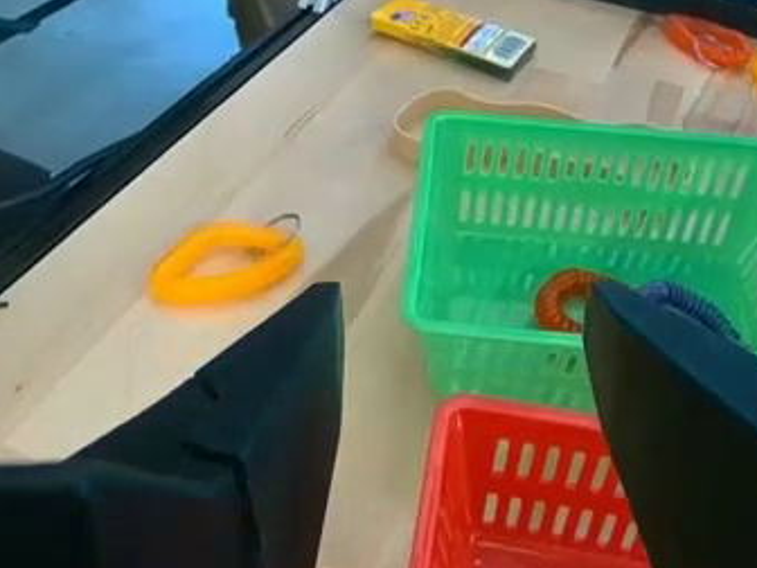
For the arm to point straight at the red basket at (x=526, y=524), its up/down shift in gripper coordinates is 118 mm down.
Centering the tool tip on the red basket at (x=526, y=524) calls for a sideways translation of 24 mm to the right.
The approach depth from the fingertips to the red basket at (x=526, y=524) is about 73 mm.
